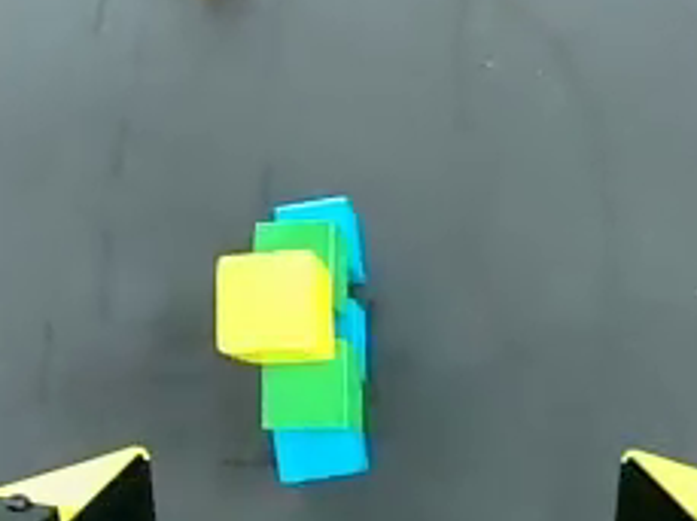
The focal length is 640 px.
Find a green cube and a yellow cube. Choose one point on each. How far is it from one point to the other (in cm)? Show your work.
Green cube: at (315, 394), depth ~ 20.9 cm
Yellow cube: at (275, 297), depth ~ 19.1 cm
Gap in the image plane ~ 3.6 cm
Depth gap = 20.9 - 19.1 = 1.8 cm
Total distance = sqrt(gap in the image plane**2 + depth gap**2) = sqrt(3.6**2 + 1.8**2) = 4.0 cm
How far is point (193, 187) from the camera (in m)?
0.306
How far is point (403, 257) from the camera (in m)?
0.281
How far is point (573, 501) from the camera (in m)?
0.237
